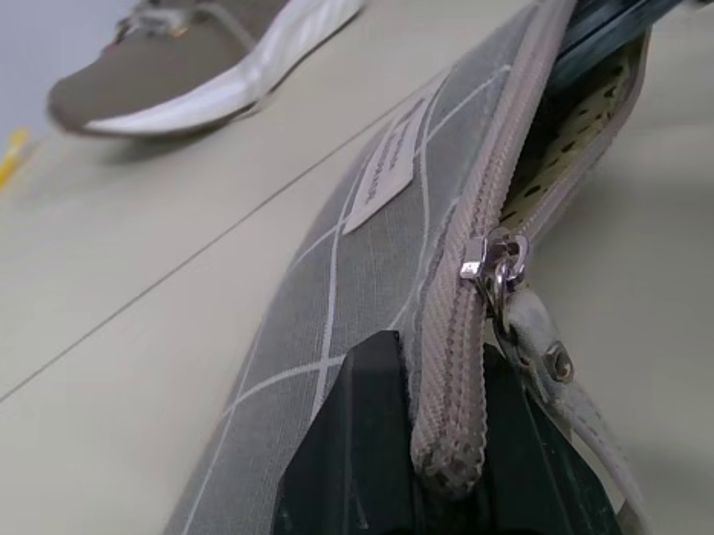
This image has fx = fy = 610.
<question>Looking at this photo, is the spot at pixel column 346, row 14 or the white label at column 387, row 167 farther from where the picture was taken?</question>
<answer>The spot at pixel column 346, row 14 is further away.</answer>
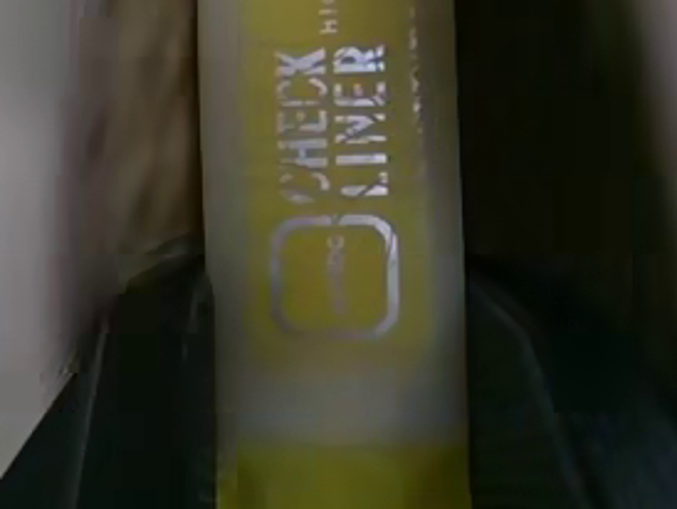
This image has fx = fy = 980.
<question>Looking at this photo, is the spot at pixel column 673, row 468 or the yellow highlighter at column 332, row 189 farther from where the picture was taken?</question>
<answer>The yellow highlighter at column 332, row 189 is further away.</answer>
